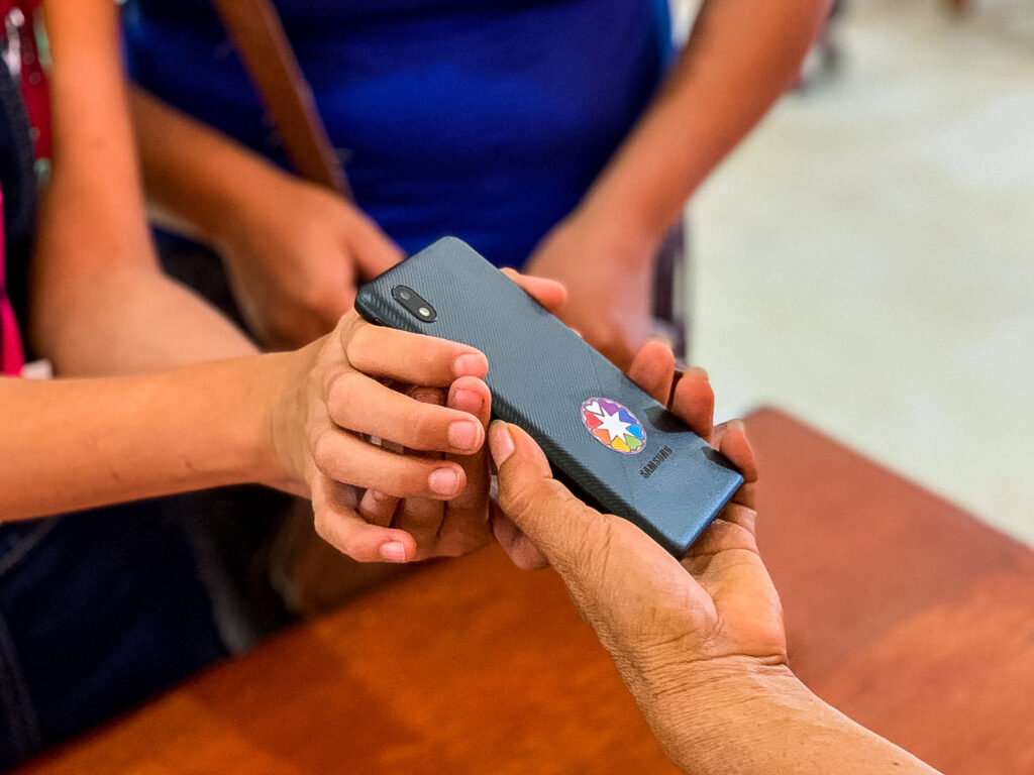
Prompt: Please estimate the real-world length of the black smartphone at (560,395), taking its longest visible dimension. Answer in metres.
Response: 0.13 metres

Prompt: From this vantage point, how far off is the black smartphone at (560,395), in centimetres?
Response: 46 centimetres

